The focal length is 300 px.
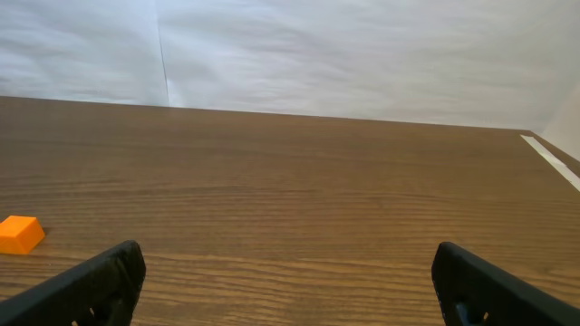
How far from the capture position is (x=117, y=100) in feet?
2.026

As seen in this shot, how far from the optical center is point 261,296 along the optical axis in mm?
278

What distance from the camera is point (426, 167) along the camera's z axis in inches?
19.82

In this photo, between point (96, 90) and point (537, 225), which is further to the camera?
point (96, 90)

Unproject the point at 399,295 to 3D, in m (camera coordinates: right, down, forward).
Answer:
(0.109, 0.128, 0.291)

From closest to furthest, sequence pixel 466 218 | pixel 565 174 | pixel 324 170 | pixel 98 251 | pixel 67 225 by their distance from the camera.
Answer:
pixel 98 251 < pixel 67 225 < pixel 466 218 < pixel 324 170 < pixel 565 174

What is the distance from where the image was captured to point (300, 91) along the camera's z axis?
0.610 meters

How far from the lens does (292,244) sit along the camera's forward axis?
335 millimetres

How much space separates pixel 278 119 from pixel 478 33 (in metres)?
0.411

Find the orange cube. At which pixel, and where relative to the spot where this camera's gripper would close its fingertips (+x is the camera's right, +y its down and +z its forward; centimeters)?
[18, 233], offset (-26.1, 3.4, 18.5)

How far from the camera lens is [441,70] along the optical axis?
58.8 cm

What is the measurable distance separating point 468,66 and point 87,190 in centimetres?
69.1

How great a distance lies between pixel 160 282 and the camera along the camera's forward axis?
0.281 metres

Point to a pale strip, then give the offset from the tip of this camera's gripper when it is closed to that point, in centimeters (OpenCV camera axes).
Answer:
(548, 156), offset (51.0, -5.0, 47.8)

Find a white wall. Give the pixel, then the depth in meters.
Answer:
(363, 54), 0.570 meters

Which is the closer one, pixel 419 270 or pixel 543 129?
pixel 419 270

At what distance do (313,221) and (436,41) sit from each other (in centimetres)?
43.6

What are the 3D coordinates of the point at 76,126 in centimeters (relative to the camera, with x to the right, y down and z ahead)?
(-37.9, -7.1, 52.5)

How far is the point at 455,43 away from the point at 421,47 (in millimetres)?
63

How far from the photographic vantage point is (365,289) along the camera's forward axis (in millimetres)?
294
